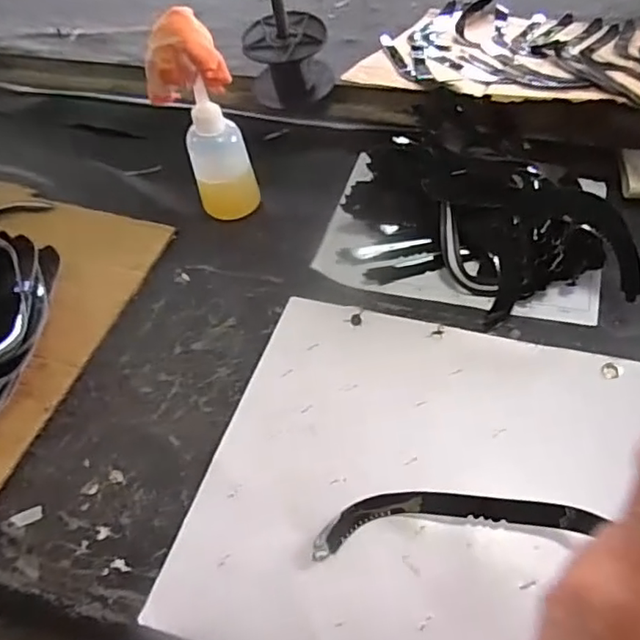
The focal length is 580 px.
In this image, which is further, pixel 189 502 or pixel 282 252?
pixel 282 252

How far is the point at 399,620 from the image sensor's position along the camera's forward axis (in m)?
0.395

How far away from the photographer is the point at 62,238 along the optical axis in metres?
0.687

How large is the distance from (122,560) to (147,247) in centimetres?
34.4

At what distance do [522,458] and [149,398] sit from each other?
1.106 feet

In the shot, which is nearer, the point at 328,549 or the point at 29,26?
the point at 328,549

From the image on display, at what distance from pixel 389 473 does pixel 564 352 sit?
20.0 centimetres

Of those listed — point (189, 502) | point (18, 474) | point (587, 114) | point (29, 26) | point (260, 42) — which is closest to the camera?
point (189, 502)

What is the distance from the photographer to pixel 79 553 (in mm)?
473

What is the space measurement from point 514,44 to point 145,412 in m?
0.683

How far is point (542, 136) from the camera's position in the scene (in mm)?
636

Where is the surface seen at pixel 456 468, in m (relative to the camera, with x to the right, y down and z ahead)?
(0.112, 0.122, 0.455)

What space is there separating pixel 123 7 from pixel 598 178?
0.897 m

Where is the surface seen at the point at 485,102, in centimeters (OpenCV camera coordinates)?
(18.3, -23.3, 63.7)

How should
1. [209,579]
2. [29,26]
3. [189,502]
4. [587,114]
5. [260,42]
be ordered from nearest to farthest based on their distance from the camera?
1. [209,579]
2. [189,502]
3. [587,114]
4. [260,42]
5. [29,26]

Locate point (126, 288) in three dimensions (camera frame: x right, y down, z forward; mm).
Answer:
(-201, -30, 647)

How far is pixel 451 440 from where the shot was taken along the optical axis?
1.557ft

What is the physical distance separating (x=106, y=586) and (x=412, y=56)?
0.694 meters

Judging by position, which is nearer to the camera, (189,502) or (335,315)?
(189,502)

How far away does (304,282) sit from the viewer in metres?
0.609

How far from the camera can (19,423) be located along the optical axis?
21.71 inches

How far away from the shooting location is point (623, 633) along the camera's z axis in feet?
0.733

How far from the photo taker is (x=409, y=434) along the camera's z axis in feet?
1.595
